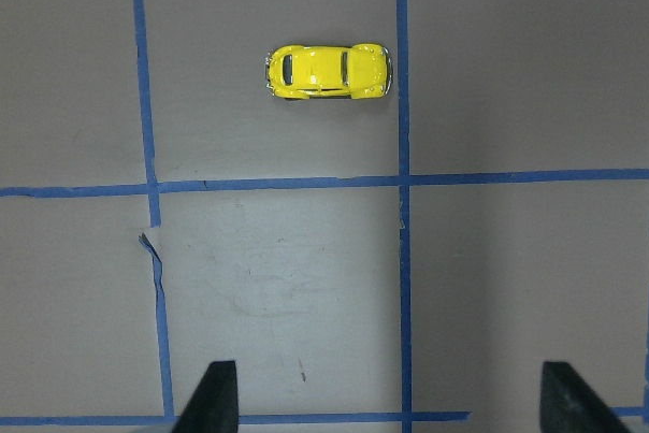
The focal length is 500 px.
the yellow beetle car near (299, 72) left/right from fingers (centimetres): 5.6 left
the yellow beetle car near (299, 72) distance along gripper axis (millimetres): 286
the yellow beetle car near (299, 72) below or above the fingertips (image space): above
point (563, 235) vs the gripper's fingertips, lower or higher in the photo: higher
